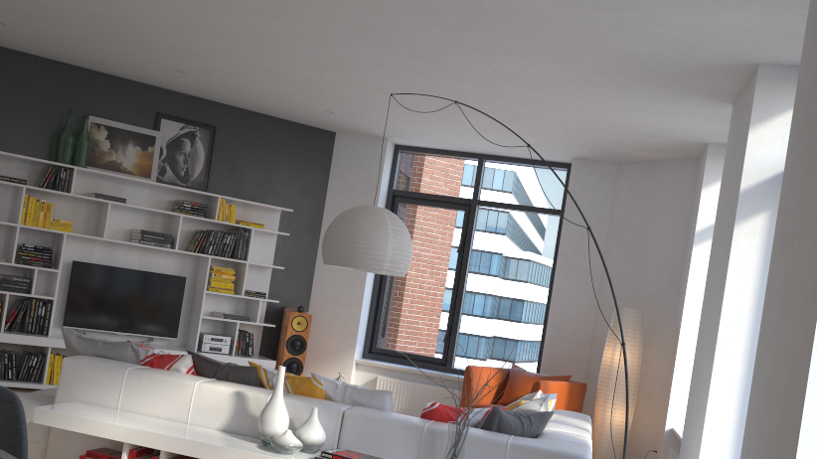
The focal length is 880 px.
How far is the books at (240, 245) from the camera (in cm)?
896.0
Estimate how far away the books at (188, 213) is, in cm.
867.3
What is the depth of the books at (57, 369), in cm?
802.6
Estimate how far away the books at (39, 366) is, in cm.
797.7
